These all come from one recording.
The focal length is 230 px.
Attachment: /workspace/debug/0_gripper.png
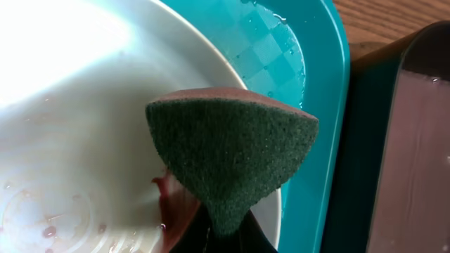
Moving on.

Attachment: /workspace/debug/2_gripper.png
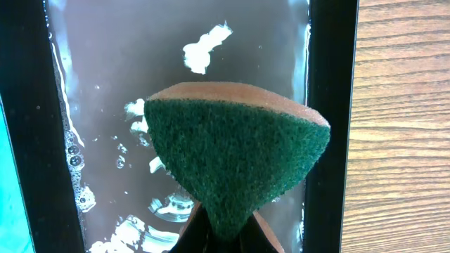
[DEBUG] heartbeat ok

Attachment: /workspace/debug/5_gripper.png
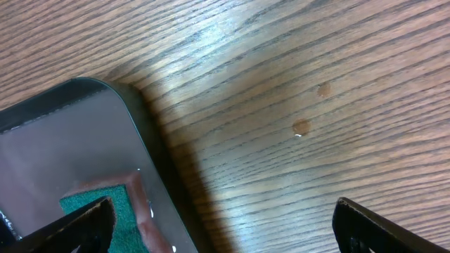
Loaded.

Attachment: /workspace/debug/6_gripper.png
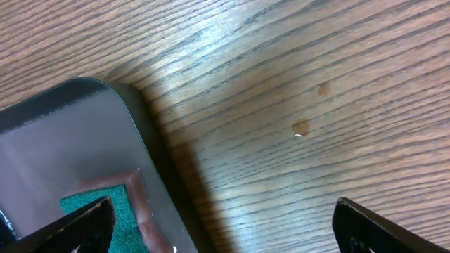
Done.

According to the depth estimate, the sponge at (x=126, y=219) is 167 mm from the camera.
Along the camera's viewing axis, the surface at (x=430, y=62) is 151 mm out.
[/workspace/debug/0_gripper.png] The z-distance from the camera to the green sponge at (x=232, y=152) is 68 mm.
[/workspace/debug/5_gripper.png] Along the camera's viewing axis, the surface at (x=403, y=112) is 162 mm out.
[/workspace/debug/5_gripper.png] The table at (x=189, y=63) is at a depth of 162 mm.
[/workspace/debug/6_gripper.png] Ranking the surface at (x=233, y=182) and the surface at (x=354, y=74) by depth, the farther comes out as the surface at (x=233, y=182).
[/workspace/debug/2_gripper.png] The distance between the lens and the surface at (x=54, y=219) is 140 mm.
